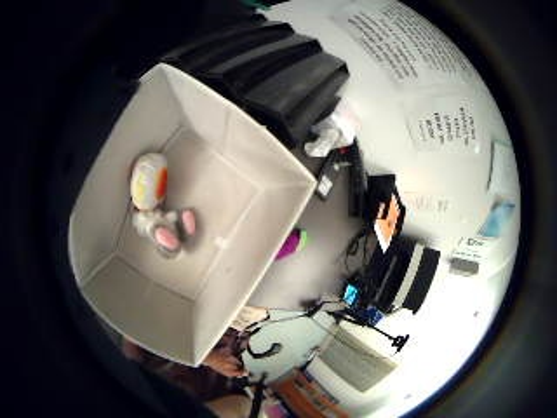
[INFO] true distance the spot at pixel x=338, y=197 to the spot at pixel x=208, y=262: 479mm
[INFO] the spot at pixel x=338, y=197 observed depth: 492mm
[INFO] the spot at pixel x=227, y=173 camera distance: 278mm
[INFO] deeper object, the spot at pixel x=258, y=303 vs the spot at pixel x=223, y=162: the spot at pixel x=258, y=303
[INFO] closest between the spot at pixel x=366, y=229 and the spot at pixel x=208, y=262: the spot at pixel x=208, y=262
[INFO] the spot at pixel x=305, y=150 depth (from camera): 406mm
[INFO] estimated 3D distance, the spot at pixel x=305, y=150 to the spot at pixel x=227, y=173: 257mm
